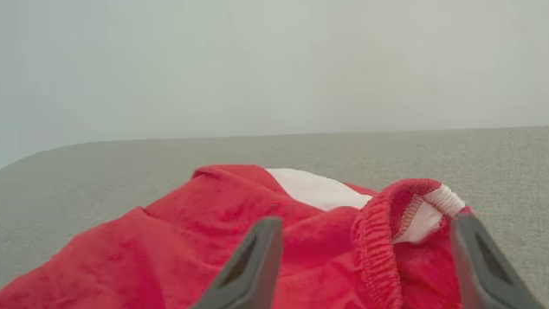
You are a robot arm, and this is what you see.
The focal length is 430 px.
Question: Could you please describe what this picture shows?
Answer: A crumpled red and white piece of fabric lies on a grey surface in front of a pale wall, with two blurred gripper fingers in the foreground.

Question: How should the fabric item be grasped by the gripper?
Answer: Pinch a raised fold gently.

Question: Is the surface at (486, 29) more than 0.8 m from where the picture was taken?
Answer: no

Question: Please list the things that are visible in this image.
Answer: Red and white fabric, gripper fingers, grey surface, pale wall.

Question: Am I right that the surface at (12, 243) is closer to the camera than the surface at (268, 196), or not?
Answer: no

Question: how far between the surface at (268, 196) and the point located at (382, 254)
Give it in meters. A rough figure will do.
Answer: They're about 0.10 m apart.

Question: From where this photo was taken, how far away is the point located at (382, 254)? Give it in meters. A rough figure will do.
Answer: 0.18 m from the camera.

